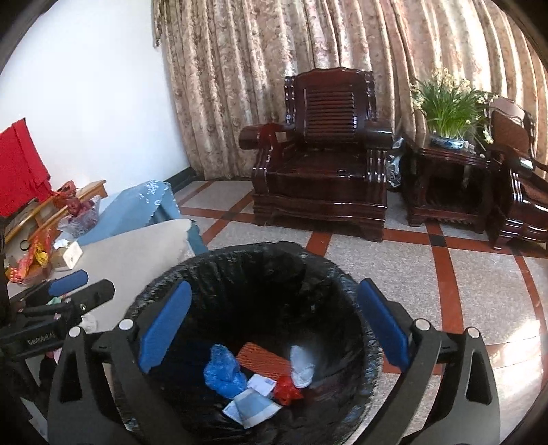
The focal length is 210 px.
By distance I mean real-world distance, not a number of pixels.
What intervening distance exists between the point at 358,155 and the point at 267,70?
44.42 inches

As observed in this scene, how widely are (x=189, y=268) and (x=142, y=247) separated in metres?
0.226

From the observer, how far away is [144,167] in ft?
6.409

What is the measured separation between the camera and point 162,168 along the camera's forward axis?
2.201m

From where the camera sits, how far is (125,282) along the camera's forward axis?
1.112 feet

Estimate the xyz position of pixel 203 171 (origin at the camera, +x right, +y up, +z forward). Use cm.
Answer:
(-87.5, 64.9, 241.0)

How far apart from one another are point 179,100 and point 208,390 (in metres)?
2.682

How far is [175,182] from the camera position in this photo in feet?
7.689

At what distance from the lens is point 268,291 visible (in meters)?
0.332

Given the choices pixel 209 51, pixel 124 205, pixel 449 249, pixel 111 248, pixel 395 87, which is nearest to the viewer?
pixel 111 248

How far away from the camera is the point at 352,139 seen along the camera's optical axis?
1.337m

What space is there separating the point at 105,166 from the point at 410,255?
8.345ft

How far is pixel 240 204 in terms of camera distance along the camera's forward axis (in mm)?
1688

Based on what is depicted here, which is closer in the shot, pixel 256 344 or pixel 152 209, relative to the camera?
pixel 256 344

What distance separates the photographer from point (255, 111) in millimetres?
1765

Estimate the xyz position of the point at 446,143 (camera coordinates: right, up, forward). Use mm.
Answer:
(966, 454, 822)

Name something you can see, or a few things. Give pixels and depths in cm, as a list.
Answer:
- crumpled scraps [224,371]: 32.2 cm

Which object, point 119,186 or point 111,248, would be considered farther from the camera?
point 119,186
